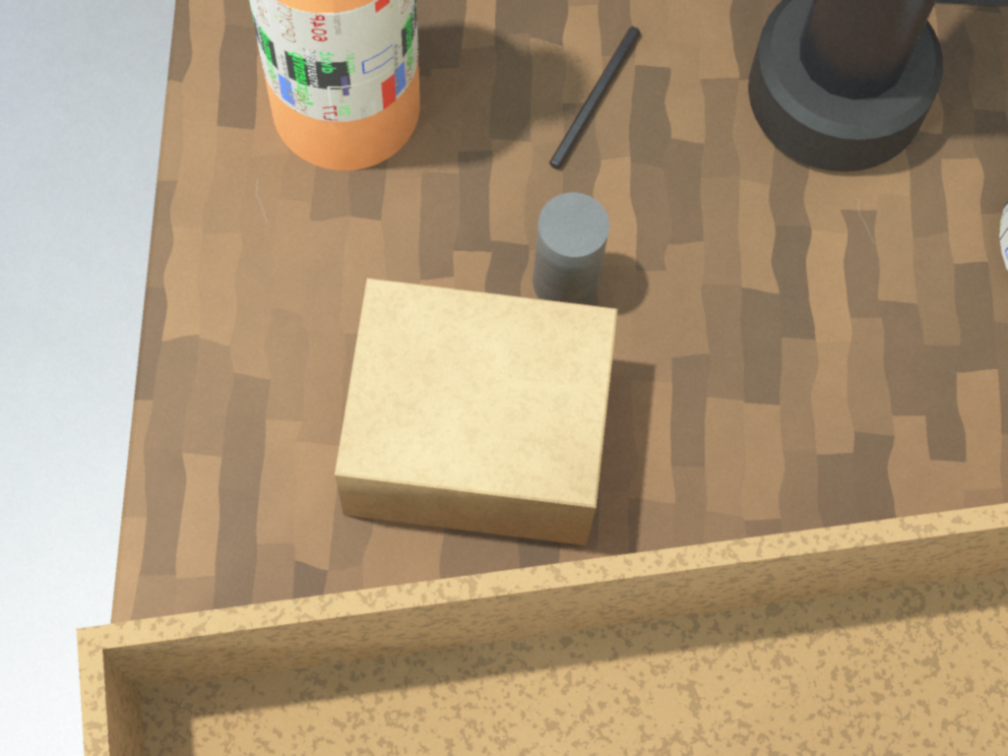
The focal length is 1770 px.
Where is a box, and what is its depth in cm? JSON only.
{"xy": [476, 411], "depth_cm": 62.0}
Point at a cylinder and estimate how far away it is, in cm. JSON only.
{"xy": [570, 249], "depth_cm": 64.2}
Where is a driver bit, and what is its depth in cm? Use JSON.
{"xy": [595, 97], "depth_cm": 71.7}
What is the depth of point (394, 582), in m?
0.649
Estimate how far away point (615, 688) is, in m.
0.634
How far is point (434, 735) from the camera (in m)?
0.627
